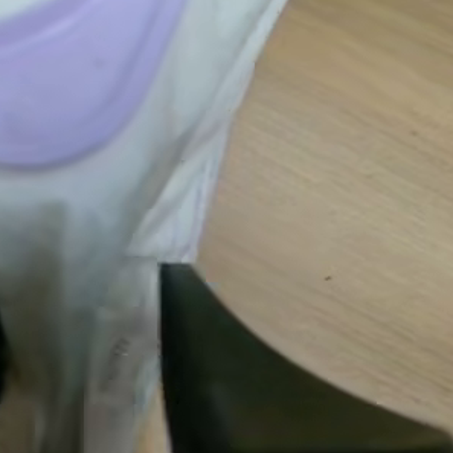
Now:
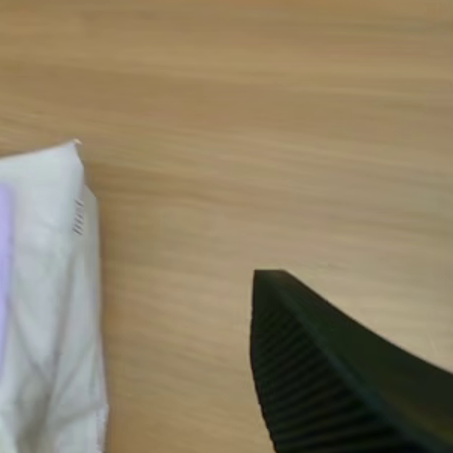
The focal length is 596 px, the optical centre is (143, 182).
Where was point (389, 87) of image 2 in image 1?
out of view
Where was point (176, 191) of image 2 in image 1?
out of view
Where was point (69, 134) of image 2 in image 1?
out of view
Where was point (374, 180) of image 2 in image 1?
out of view
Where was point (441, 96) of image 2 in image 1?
out of view
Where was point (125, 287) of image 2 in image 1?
[343, 5]
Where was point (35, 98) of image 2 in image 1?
out of view
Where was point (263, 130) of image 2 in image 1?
out of view
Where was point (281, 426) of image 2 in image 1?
on the gripper
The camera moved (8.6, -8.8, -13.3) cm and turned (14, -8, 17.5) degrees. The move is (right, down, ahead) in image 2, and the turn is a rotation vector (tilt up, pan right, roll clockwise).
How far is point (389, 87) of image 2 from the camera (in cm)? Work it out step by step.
Same point in image 1: out of view, so can't triangulate
Estimated depth ≈ 38.3 cm
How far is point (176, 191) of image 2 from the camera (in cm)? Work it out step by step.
Same point in image 1: out of view, so can't triangulate
Estimated depth ≈ 35.6 cm
